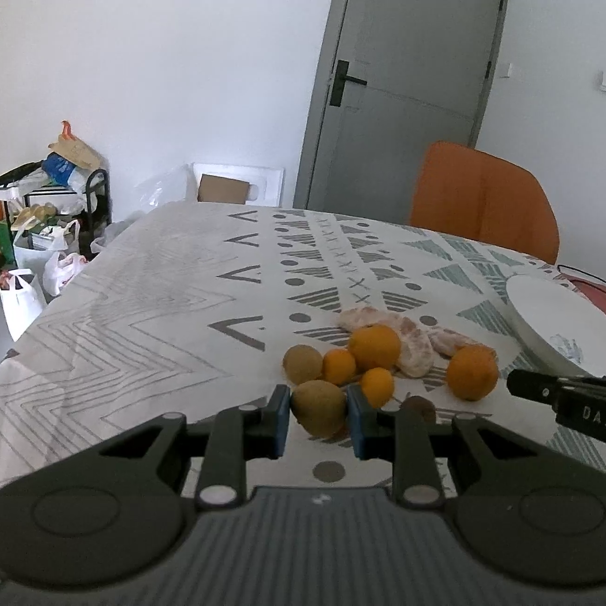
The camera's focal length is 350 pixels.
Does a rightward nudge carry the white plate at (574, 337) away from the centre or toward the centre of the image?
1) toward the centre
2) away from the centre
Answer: 2
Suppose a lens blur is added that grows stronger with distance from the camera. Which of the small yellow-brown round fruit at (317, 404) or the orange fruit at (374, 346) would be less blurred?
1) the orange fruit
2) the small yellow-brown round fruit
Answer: 2
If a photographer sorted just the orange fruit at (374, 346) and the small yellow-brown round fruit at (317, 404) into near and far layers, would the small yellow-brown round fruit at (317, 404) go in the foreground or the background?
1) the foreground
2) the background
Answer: 1
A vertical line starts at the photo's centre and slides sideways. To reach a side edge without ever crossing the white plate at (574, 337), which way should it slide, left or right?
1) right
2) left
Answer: 2
